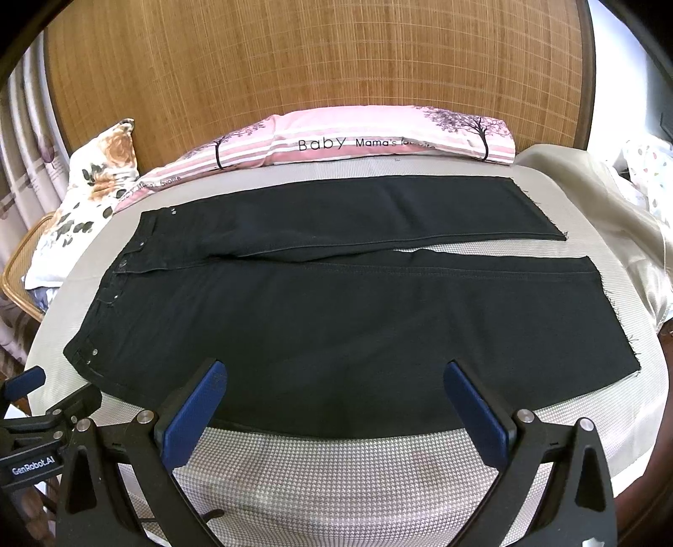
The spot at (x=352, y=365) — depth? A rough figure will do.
around 21 cm

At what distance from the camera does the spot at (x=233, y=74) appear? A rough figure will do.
around 48 cm

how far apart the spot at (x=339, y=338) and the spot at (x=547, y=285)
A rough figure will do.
around 26 cm

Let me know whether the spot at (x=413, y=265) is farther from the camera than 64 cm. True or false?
false

